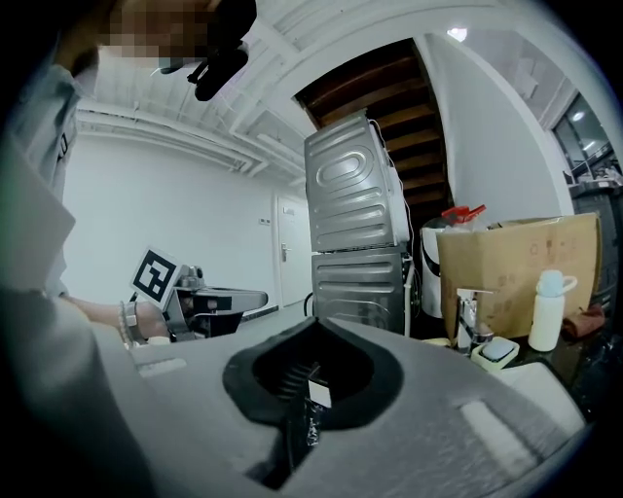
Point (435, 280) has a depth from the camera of 0.96 m.
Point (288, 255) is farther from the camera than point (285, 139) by 0.81 m.
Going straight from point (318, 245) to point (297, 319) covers 1.54 m.
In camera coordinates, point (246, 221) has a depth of 2.04 m.
